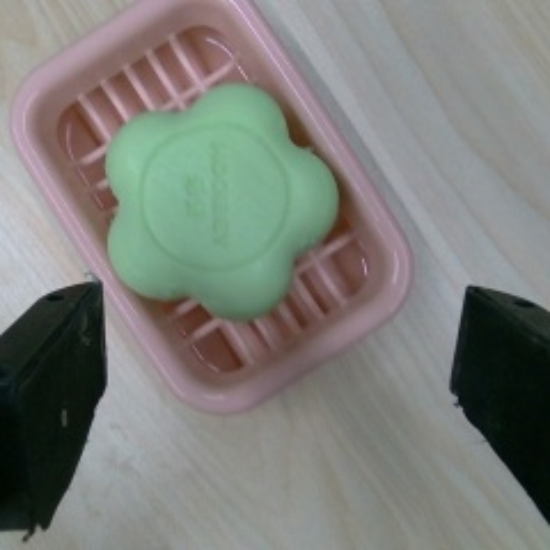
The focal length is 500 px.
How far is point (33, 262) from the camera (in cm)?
18.3
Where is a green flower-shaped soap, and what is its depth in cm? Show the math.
Location: (225, 193)
Edge pixels: (223, 85), (223, 317)
Span in the image = 317 - 85 = 232 px
Physical span: about 6.3 cm
Depth = focal length * physical span / span in the image = 500 * 6.3 / 232 = 13.6 cm
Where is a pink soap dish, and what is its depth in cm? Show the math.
Location: (179, 46)
Edge pixels: (94, 271), (328, 118)
Span in the image = sqrt((328 - 94)^2 + (271 - 118)^2) = 280 px
Physical span: about 8.4 cm
Depth = focal length * physical span / span in the image = 500 * 8.4 / 280 = 15.0 cm
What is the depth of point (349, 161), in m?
0.147
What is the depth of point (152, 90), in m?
0.171
